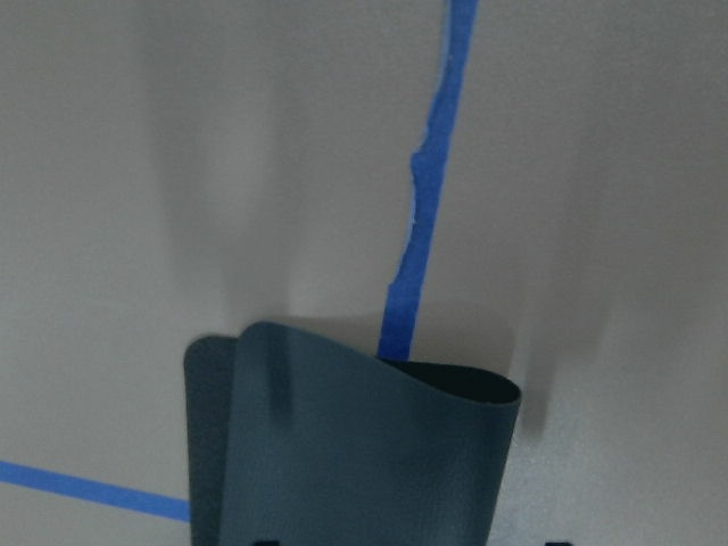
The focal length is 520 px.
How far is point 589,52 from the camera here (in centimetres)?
13.3

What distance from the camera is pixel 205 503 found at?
193mm

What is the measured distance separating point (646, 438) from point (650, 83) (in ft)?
0.351

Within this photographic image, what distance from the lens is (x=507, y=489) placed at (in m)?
0.178

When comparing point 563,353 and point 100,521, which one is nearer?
point 563,353

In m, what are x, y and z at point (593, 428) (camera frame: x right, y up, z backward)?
(0.073, -0.050, -0.166)

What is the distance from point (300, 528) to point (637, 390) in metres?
0.119

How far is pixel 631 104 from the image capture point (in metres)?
0.136

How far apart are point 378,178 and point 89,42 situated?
0.091m

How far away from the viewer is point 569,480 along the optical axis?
0.174 metres

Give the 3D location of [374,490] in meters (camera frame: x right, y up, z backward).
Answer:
(0.003, -0.069, -0.164)

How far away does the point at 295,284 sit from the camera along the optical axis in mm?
164

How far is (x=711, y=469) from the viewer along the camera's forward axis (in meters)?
0.166

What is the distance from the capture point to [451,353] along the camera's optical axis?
16.5cm

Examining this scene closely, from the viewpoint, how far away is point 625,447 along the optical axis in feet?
0.549

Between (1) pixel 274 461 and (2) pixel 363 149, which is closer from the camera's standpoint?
(2) pixel 363 149

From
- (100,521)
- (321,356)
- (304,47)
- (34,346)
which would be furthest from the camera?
(100,521)

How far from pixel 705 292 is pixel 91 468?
0.217 meters

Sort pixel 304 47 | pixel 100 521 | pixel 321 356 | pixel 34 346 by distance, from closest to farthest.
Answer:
pixel 304 47
pixel 321 356
pixel 34 346
pixel 100 521

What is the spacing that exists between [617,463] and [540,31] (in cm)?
13.4

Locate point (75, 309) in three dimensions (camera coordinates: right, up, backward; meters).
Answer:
(-0.098, -0.013, -0.177)

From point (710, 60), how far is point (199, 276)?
154mm

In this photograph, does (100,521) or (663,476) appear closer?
(663,476)
